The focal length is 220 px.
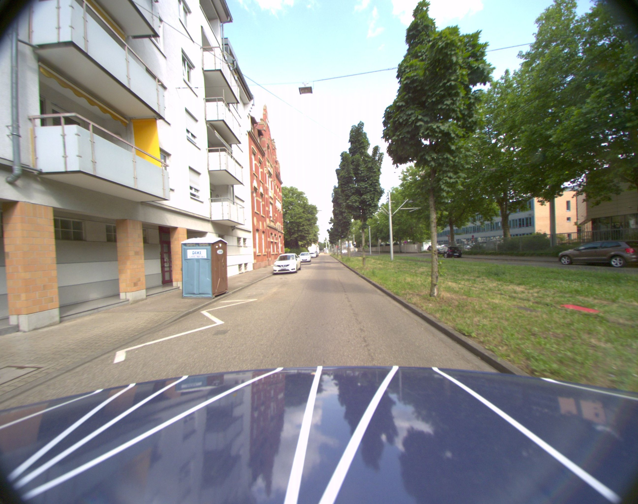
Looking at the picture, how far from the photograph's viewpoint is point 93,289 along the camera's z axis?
7.48 meters

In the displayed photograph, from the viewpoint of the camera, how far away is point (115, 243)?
7282mm

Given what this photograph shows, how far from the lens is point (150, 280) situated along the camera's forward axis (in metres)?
9.96

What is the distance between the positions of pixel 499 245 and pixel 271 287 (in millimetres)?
28035

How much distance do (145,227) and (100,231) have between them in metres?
1.26

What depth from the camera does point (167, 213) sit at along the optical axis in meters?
9.34

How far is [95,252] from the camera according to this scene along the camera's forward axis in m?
7.60

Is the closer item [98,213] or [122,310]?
[98,213]

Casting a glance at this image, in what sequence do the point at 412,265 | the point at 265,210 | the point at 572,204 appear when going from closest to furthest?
the point at 412,265, the point at 265,210, the point at 572,204

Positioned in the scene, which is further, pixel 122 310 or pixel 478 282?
pixel 478 282

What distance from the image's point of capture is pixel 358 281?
11.9 meters

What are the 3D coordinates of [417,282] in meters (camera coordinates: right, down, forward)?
(4.26, 1.21, 9.81)

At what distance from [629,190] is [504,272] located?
15.4 m

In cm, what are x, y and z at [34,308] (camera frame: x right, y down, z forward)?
(-632, 120, 495)

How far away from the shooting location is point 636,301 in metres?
5.29

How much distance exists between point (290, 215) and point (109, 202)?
43.9 meters

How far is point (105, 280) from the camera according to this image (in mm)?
7919

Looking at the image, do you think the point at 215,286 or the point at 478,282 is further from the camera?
the point at 478,282

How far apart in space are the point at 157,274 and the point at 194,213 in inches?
131

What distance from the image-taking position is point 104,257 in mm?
7927

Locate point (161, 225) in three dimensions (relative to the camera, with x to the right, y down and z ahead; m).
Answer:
(-6.35, -1.15, 8.93)

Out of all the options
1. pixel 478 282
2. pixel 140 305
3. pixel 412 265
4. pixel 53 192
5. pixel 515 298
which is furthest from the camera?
pixel 412 265

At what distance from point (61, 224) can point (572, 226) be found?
67829 mm
